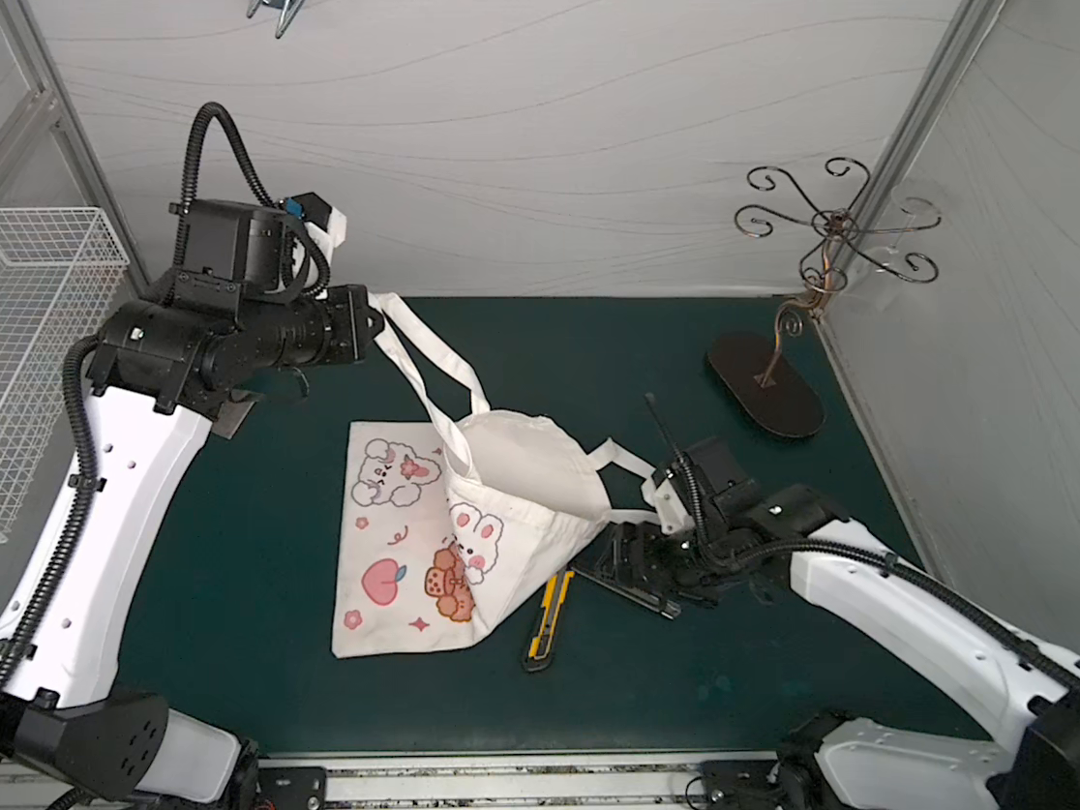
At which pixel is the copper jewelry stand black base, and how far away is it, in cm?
(743, 365), 111.4 cm
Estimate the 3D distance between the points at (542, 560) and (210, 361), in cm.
52.3
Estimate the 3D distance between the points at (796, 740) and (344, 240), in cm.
63.6
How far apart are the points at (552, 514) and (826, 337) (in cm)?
73.0
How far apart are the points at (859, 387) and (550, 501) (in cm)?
59.8
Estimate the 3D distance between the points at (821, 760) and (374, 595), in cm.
50.8
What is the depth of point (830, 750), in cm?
63.4
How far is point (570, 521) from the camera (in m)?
0.841
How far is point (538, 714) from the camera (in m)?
0.833
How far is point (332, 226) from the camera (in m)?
0.619
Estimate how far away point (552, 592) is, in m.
0.885
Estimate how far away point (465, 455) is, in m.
0.779
